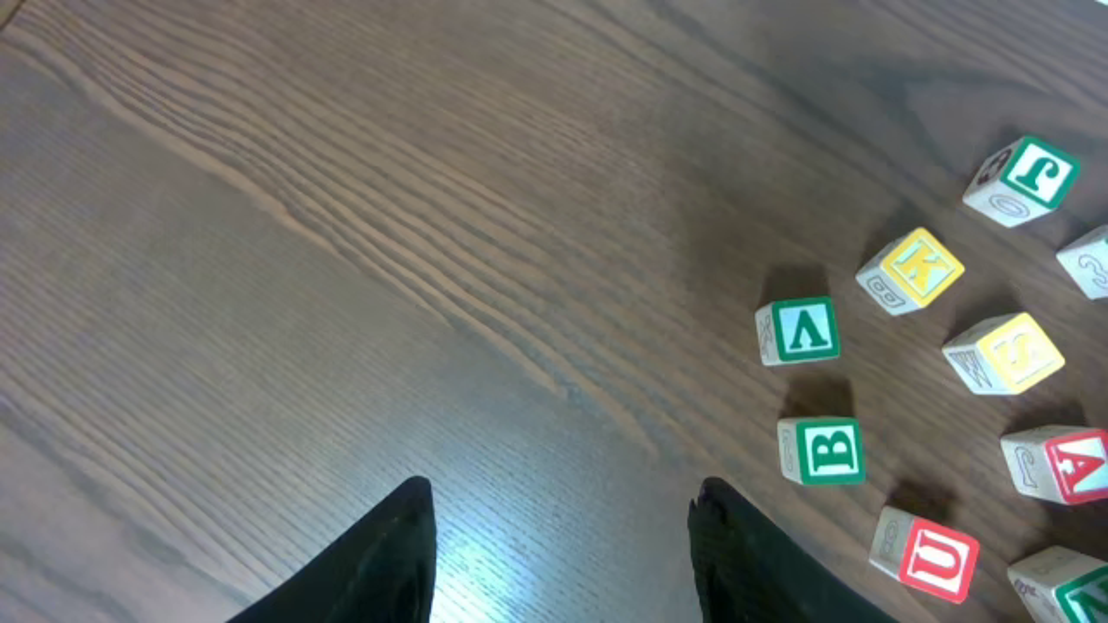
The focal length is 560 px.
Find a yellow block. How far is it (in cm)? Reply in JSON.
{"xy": [921, 265], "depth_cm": 27.5}
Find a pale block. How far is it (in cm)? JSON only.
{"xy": [1001, 355], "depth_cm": 26.6}
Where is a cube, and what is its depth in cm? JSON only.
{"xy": [1025, 179], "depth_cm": 27.7}
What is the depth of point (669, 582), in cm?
29.2
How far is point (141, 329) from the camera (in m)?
0.34
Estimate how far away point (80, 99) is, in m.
0.36
